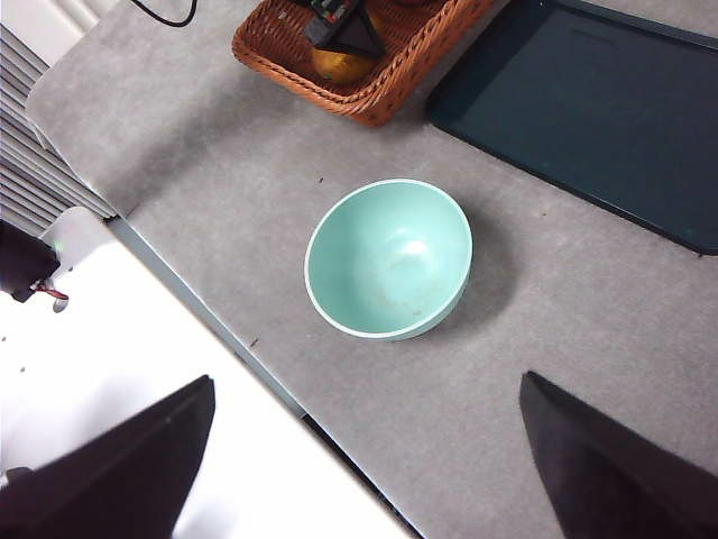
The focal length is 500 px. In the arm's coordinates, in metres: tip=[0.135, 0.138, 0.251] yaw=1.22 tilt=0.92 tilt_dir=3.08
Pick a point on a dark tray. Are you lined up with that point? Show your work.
Dark tray: at (595, 107)
Where the gripper would land if lowered vertically: (497, 485)
Offset right in the picture ≈ 0.106 m
Offset up in the picture ≈ 0.271 m
Picture right, in the arm's axes = (cos(yaw), sin(yaw)) = (cos(1.22), sin(1.22)) = (0.344, 0.939)
Picture up, in the arm's axes = (-sin(yaw), cos(yaw)) = (-0.939, 0.344)
Move = offset right × picture right + offset up × picture up = 0.106 × (0.344, 0.939) + 0.271 × (-0.939, 0.344) = (-0.218, 0.193) m
Goal = tip + move = (0.135, 0.138) + (-0.218, 0.193) = (-0.083, 0.331) m
Distance to move = √((-0.218)² + 0.193²) = 0.291 m
Lined up (within 0.02 m)? 0.291 ≥ 0.02, so no
